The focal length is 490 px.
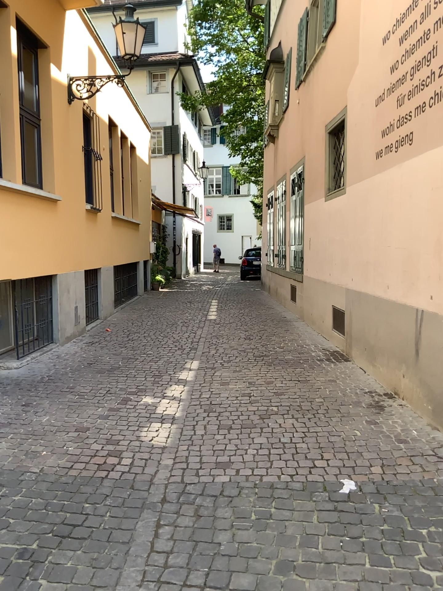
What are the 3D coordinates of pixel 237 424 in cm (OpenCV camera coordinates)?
(13, 109, 410)

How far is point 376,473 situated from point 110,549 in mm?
1712

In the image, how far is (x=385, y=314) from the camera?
16.0 feet

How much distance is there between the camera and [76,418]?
13.8 feet

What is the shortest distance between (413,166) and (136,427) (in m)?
3.25

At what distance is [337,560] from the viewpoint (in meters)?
2.33

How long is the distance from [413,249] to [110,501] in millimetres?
3165

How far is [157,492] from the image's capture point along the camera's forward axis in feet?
9.91

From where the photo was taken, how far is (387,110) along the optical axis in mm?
4691

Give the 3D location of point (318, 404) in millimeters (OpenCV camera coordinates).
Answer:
(884, 1014, 4527)

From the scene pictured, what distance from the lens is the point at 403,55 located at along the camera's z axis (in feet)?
14.3

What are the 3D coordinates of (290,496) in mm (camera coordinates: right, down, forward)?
(406, 1205, 2926)

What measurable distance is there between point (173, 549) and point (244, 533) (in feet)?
1.26

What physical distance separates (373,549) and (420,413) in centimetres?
203

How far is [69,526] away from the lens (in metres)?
2.62

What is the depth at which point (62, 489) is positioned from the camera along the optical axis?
301 centimetres

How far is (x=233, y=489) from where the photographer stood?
119 inches
